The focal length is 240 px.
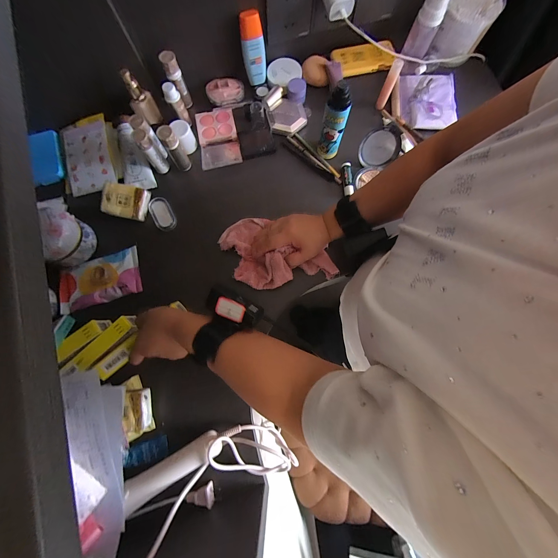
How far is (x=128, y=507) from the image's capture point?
33.6 cm

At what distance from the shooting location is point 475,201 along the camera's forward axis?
187 millimetres

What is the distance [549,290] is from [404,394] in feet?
0.31

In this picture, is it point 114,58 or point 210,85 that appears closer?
point 114,58

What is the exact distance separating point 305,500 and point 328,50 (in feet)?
3.47

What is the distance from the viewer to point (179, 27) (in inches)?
15.55

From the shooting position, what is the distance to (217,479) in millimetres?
376

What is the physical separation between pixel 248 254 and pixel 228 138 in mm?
247

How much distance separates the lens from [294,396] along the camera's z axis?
23.4 cm

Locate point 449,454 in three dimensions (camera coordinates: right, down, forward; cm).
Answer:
(8.7, 8.9, 12.4)

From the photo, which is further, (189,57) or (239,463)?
(189,57)

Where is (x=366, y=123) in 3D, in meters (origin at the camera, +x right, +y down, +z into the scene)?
(0.186, -0.331, 0.517)

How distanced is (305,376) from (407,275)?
13.7cm

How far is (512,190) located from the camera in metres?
0.17

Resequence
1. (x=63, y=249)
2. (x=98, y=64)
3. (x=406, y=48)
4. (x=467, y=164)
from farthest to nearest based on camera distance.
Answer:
(x=406, y=48) > (x=98, y=64) > (x=63, y=249) > (x=467, y=164)

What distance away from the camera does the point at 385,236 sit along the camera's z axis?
14.79 inches

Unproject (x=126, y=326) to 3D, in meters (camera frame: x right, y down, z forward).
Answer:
(-0.243, 0.076, 0.388)

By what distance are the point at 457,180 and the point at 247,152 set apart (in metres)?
0.39

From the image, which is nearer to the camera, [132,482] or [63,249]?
[132,482]

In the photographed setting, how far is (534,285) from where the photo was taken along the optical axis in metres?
0.14

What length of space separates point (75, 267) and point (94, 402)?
0.812 feet

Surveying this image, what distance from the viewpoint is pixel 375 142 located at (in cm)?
45.8

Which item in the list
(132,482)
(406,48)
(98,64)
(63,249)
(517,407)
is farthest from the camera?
(406,48)
